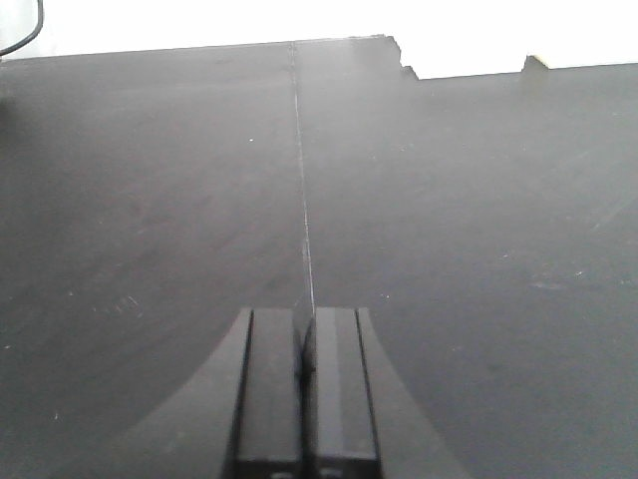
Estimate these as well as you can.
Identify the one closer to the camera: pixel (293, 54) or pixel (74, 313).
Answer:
pixel (74, 313)
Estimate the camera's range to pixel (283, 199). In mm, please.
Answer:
408 mm
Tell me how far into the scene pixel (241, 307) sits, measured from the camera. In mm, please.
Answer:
307 mm
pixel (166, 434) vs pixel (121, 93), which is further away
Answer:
pixel (121, 93)
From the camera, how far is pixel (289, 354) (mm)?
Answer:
94 mm
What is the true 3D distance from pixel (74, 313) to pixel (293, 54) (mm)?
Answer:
541 mm
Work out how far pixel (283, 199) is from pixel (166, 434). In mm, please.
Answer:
339 mm
